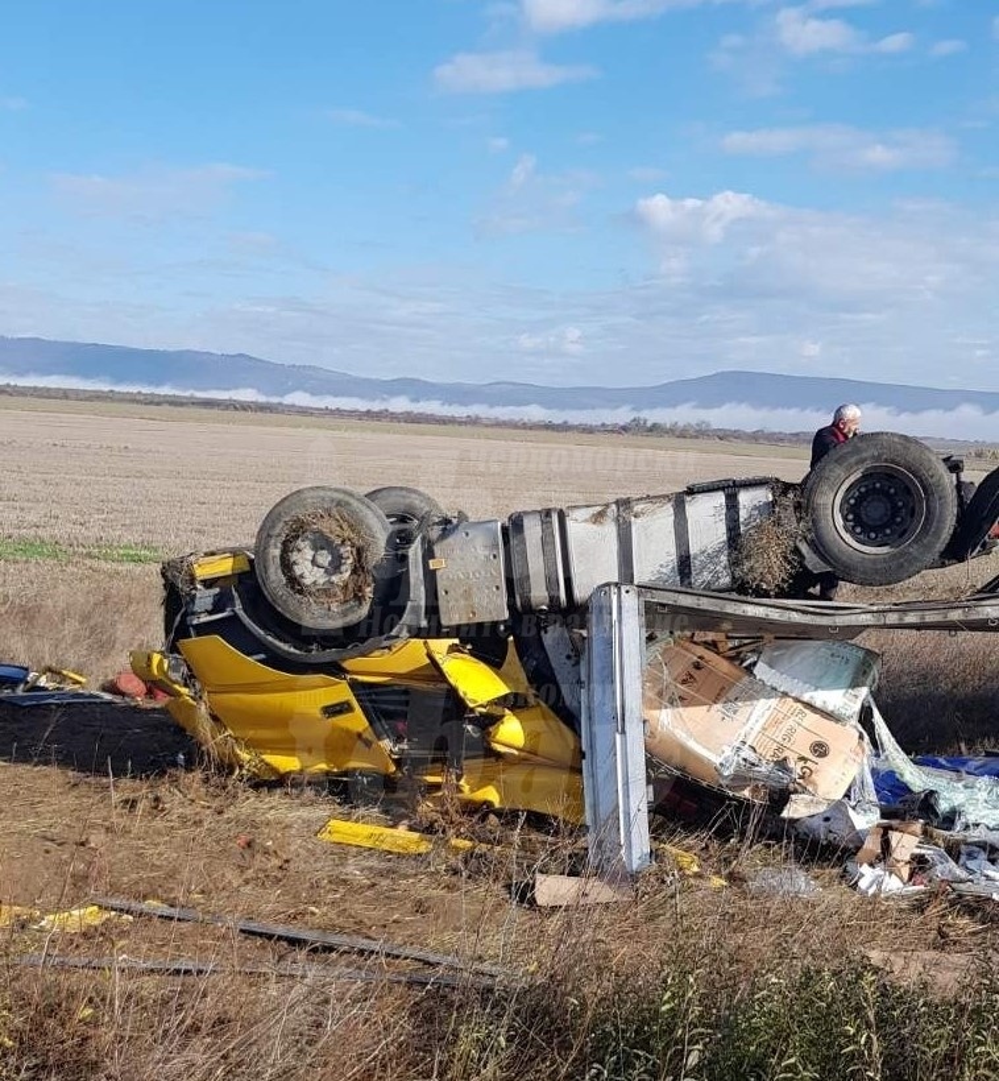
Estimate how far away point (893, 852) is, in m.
5.660
